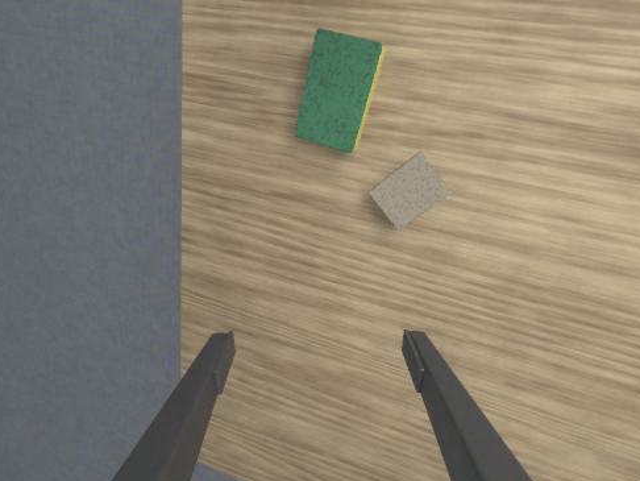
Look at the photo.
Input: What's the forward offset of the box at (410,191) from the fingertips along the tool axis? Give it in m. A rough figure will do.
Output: 0.25
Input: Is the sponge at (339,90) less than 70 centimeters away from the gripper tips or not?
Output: Yes.
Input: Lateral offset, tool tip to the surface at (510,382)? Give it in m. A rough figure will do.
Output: 0.24 to the right
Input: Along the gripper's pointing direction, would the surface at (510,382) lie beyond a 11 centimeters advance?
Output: Yes.
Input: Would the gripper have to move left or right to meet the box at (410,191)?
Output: right
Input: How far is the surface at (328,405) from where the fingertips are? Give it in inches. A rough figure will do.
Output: 17
